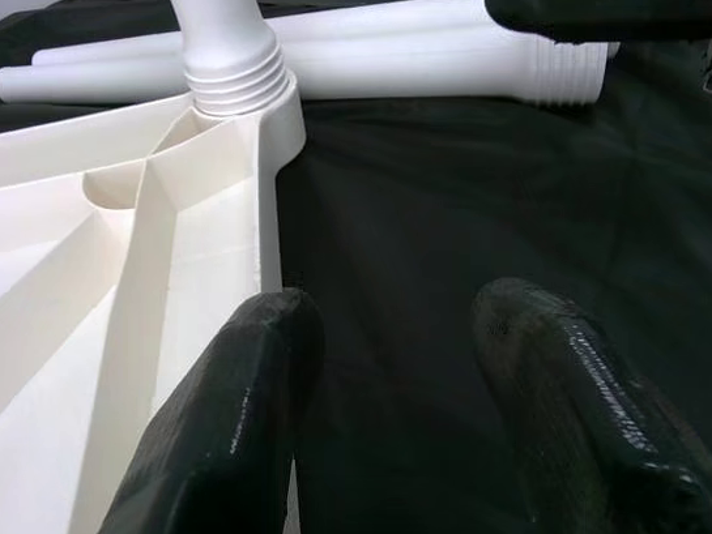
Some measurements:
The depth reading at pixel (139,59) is 32.9 cm.
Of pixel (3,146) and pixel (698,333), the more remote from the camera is pixel (3,146).
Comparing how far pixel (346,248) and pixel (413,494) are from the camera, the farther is pixel (346,248).
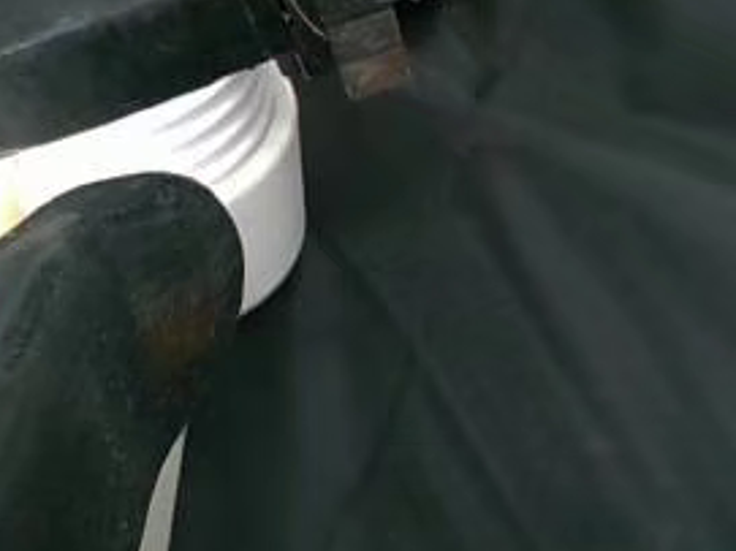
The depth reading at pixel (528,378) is 22.0 cm.
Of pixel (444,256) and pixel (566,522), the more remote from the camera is pixel (444,256).
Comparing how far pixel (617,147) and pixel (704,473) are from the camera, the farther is pixel (617,147).
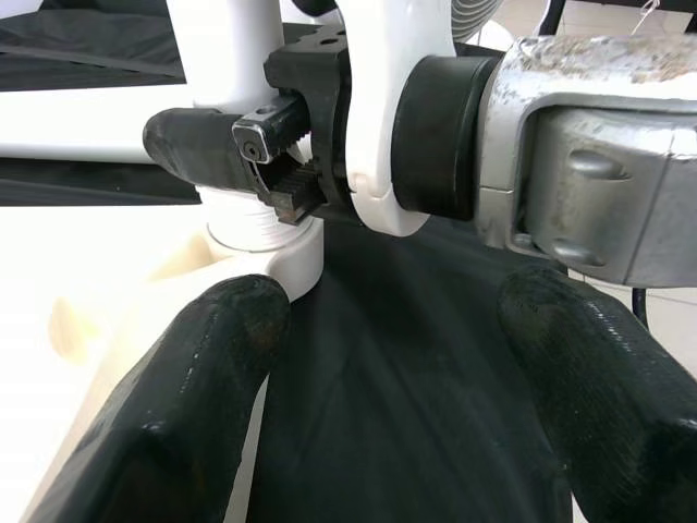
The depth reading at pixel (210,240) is 20.8 cm.
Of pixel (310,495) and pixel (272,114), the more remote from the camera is pixel (310,495).
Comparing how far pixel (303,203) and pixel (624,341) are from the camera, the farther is pixel (303,203).
